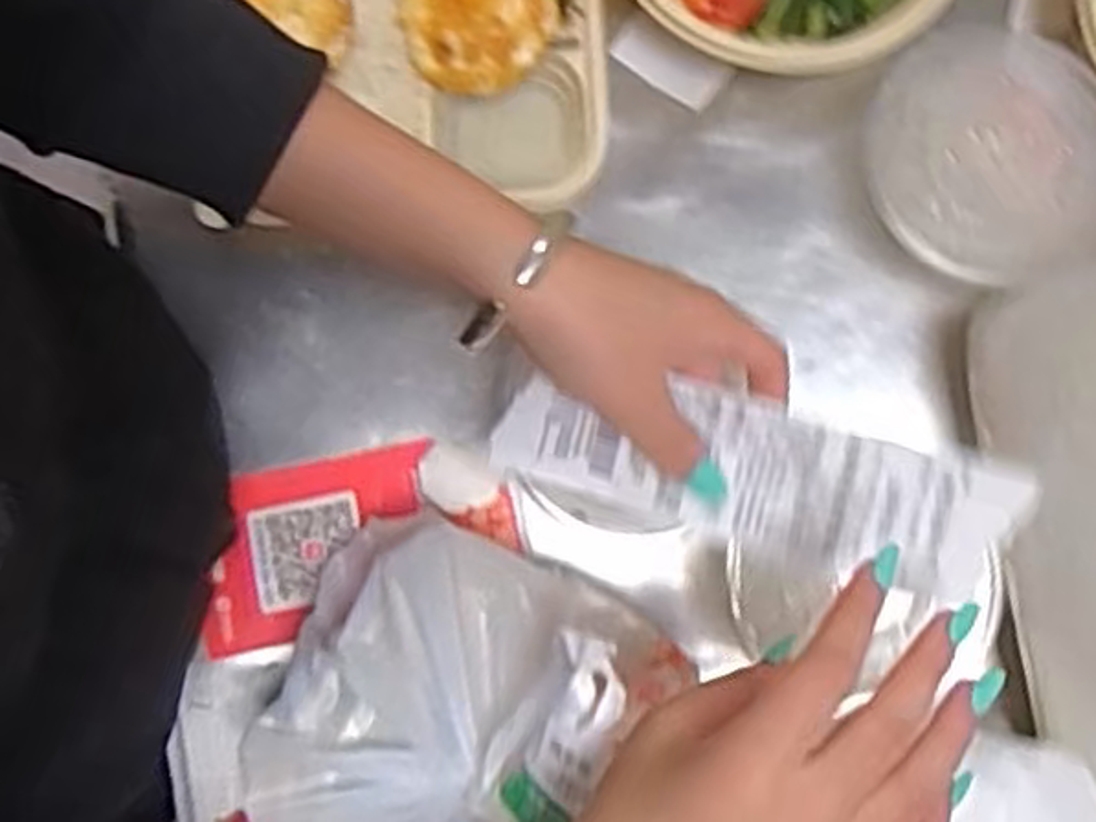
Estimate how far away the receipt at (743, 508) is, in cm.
46.2
